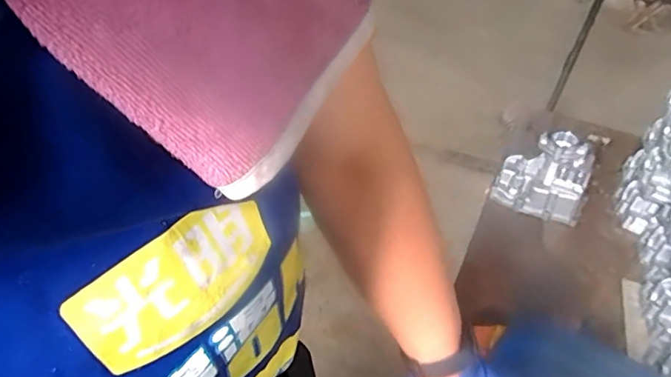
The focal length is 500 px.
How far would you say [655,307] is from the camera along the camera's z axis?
1.16 meters

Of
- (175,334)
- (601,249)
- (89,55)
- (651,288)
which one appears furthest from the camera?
(601,249)

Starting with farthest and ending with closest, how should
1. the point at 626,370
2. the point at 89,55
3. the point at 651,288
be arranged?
1. the point at 651,288
2. the point at 626,370
3. the point at 89,55

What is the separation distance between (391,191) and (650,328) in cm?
106.5

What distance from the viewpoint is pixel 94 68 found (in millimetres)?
116

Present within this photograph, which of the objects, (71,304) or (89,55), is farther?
(71,304)

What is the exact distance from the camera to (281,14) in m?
0.14

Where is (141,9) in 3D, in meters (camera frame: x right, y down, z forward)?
(-0.048, -0.044, 0.120)

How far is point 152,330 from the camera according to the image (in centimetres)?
16.7

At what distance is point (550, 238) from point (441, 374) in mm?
1101

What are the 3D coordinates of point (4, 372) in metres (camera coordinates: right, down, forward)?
(-0.100, 0.056, 0.141)

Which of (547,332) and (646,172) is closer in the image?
(547,332)

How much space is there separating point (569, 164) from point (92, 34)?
4.676 feet

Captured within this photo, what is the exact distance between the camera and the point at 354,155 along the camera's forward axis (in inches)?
12.80

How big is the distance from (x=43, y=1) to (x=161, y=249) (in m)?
0.09

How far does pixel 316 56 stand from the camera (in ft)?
0.49

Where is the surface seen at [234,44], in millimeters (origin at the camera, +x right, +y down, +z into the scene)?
(-28, -39, 135)

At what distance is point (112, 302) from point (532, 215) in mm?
1408

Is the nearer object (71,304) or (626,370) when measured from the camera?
(71,304)

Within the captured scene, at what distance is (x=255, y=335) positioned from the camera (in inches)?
8.43

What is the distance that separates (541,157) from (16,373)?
1.43 meters

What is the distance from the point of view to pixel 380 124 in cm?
32.6

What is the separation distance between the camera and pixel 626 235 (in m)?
1.44
